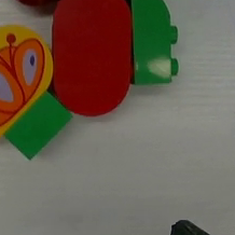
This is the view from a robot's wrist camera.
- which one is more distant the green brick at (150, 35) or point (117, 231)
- point (117, 231)
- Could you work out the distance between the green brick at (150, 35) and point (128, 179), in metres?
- 0.085 m
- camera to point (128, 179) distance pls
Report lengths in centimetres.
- 25.1 cm
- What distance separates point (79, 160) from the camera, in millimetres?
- 245 mm
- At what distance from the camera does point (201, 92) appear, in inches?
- 10.0 in
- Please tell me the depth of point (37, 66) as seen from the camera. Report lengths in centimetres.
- 20.5 cm
